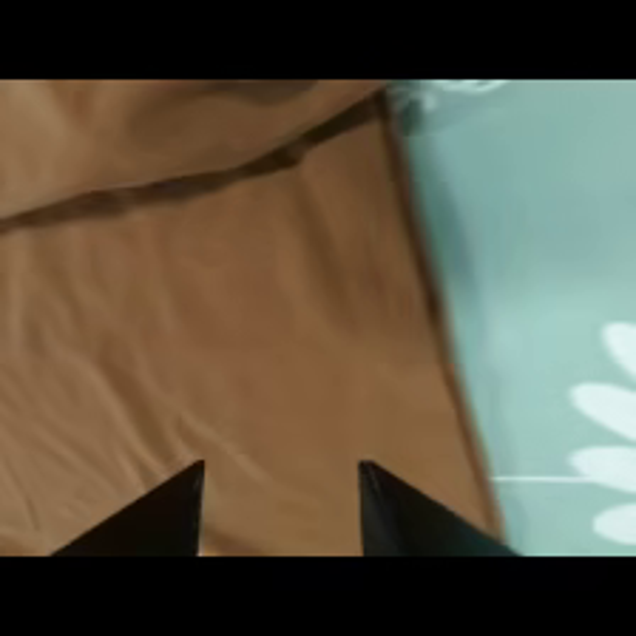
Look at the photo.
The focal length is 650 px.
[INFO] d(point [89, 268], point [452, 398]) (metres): 0.173
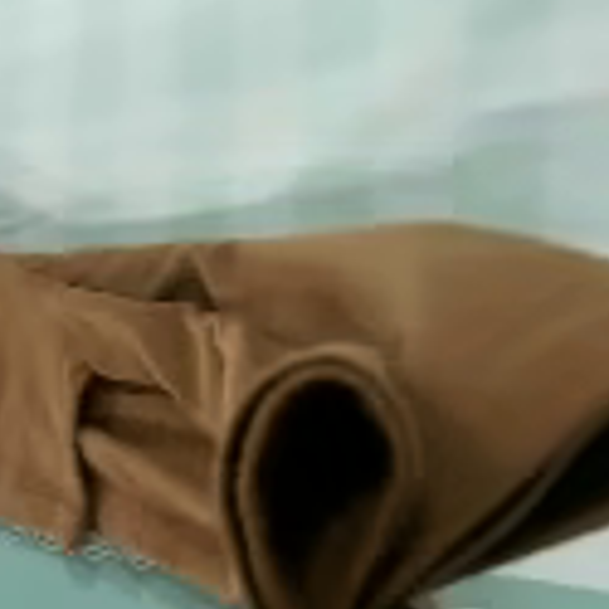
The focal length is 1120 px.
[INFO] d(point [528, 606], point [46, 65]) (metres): 0.371
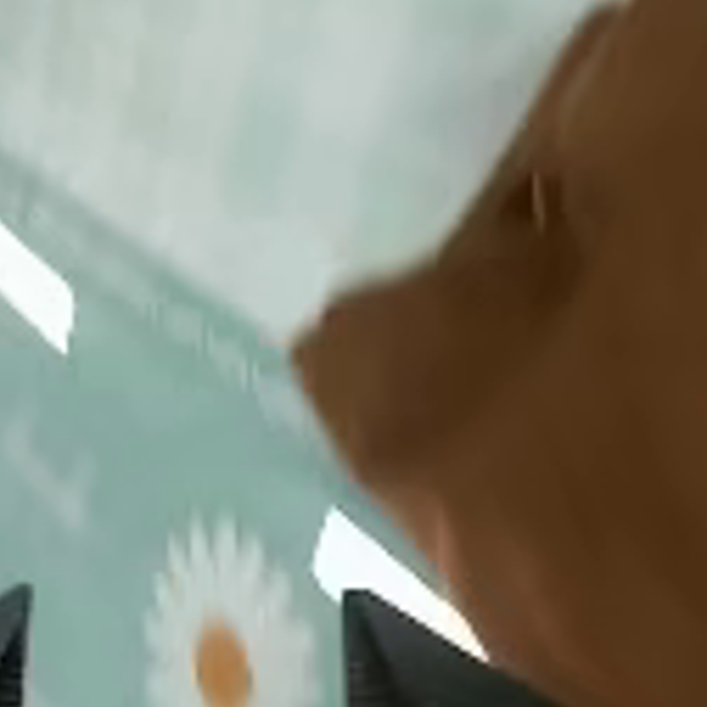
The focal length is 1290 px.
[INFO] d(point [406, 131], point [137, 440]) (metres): 0.200
